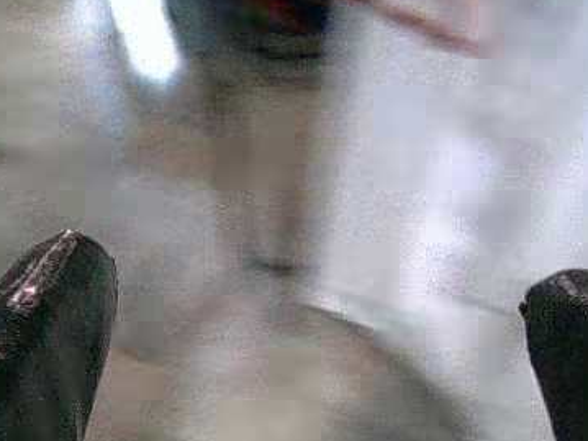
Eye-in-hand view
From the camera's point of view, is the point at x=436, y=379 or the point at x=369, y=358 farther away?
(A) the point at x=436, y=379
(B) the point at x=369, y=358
B
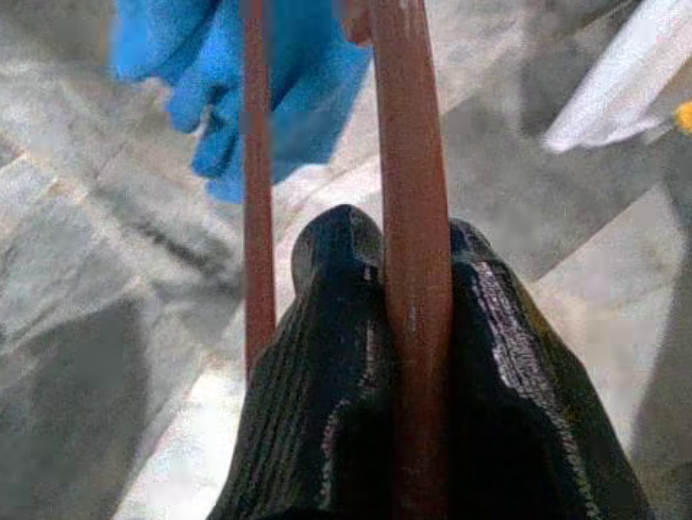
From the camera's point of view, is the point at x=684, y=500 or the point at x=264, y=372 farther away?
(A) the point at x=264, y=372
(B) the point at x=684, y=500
B
